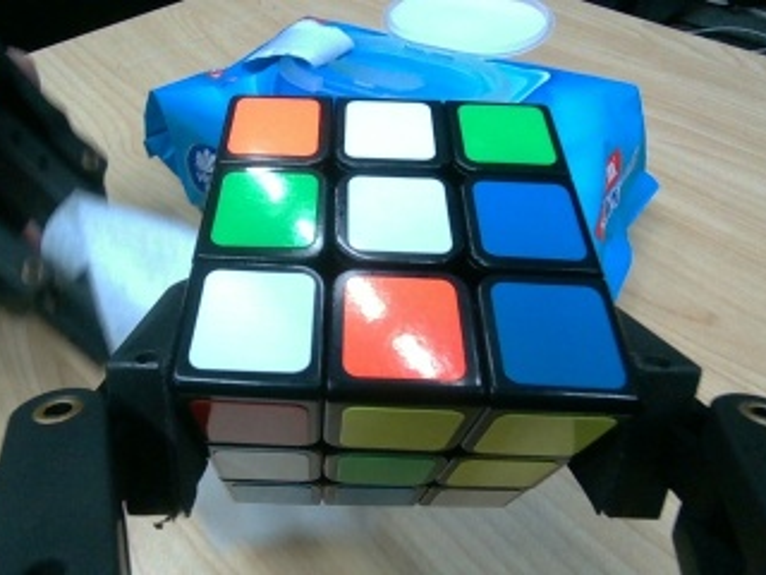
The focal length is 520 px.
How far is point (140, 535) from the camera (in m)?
0.175
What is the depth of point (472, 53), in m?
0.245
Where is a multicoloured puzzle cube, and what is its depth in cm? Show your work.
Location: (403, 362)
Edge pixels: (187, 298), (613, 309)
Span in the image = √((613 − 187)² + (309 − 298)²) = 426 px
True span ≈ 4.9 cm
Distance from the camera = focal length × true span ÷ span in the image = 520 × 4.9 ÷ 426 = 6.0 cm
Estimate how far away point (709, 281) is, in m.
0.232
